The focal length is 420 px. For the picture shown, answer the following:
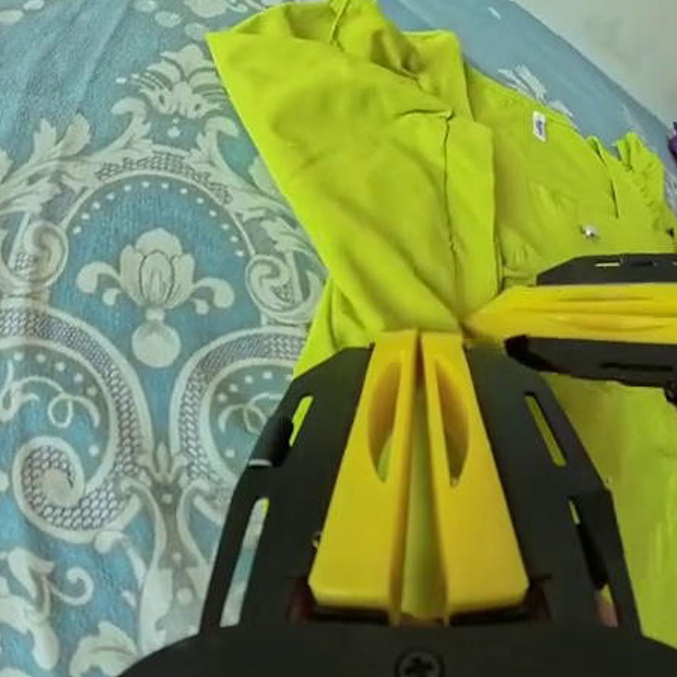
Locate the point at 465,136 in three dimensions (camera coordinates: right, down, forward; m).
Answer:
(0.087, -0.147, 0.275)

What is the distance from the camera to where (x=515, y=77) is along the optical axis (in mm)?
459

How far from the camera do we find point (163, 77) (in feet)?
0.784

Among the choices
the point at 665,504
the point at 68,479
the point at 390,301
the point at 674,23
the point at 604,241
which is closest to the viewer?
the point at 68,479

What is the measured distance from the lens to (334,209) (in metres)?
0.216

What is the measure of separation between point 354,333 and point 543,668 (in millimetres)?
166

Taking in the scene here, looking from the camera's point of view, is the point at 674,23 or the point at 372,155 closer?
the point at 372,155

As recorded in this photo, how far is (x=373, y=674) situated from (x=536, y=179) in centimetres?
42.3

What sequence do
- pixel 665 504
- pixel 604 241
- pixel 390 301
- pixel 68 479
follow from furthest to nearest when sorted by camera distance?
pixel 604 241 > pixel 665 504 > pixel 390 301 > pixel 68 479

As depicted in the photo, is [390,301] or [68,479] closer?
[68,479]

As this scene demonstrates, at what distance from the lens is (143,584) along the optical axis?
14.0 cm

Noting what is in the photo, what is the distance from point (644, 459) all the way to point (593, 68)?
88.9cm

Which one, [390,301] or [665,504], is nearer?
[390,301]

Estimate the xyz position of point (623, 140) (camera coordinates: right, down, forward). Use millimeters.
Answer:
(429, -318, 515)

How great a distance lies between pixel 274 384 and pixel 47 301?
0.112 m

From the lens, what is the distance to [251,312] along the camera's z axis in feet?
0.681

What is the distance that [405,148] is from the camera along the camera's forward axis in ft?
0.849

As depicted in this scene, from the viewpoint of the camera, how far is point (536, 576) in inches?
2.26

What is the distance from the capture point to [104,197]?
19.6cm

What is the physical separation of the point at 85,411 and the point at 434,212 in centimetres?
21.3

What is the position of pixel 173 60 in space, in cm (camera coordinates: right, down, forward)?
(-12.1, -18.8, 24.8)

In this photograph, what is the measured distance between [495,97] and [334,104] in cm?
26.1

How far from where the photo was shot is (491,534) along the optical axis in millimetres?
65
